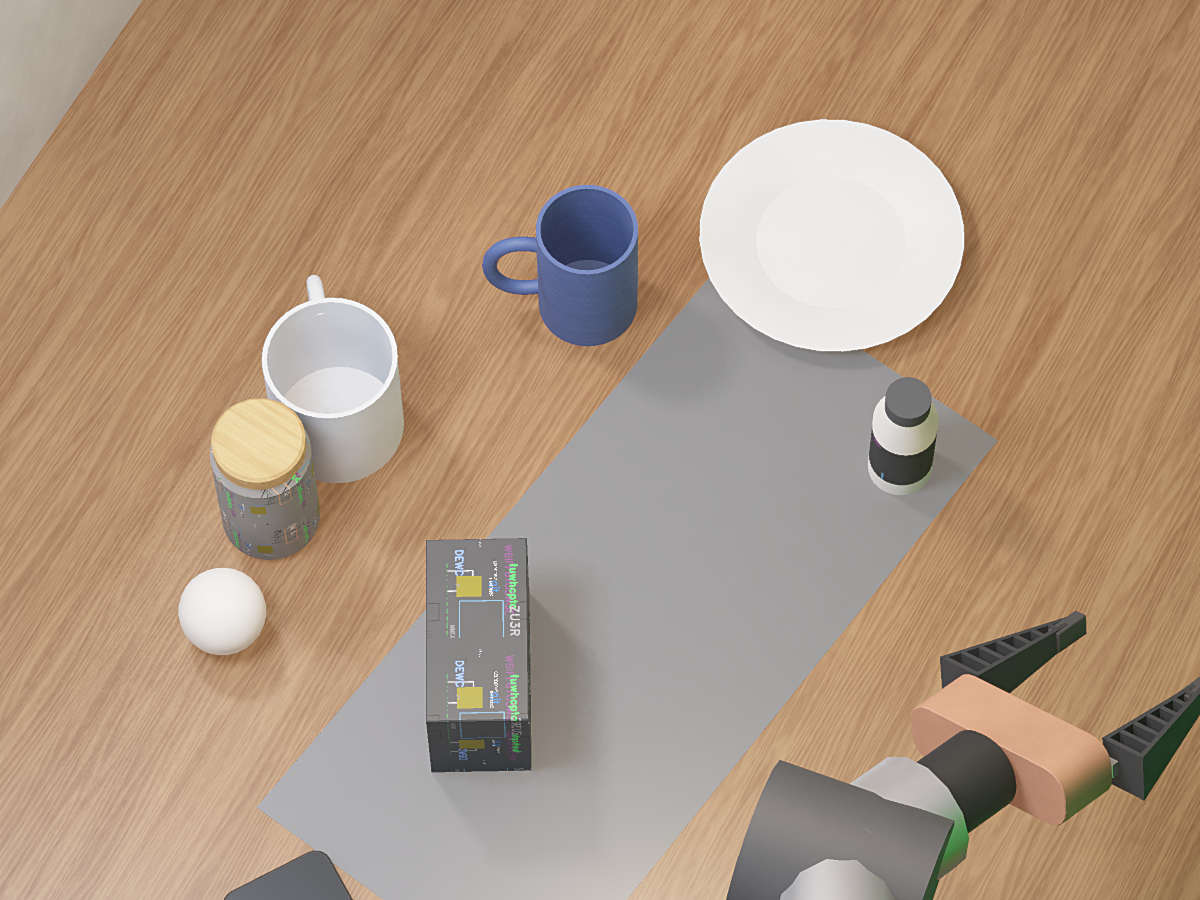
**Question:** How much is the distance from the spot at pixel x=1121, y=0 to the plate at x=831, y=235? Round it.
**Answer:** roughly 0.3 meters

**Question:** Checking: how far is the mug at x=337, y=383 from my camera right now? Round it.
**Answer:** roughly 3.0 meters

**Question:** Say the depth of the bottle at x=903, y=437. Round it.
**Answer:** roughly 2.9 meters

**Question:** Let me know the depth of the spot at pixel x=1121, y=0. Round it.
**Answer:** roughly 3.1 meters

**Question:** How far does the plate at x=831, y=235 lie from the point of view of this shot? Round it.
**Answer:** roughly 3.0 meters

